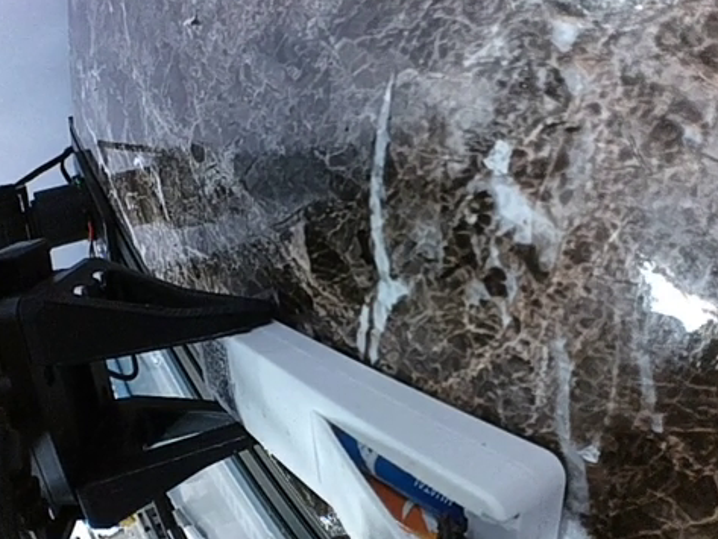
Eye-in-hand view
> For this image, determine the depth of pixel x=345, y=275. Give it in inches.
5.3 inches
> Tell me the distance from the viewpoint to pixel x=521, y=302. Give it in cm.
8.9 centimetres
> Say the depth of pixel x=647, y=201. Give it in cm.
6.5 centimetres
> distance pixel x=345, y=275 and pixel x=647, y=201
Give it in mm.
83 millimetres
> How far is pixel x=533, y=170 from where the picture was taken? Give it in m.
0.080 metres
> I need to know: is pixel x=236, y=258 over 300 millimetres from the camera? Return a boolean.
false
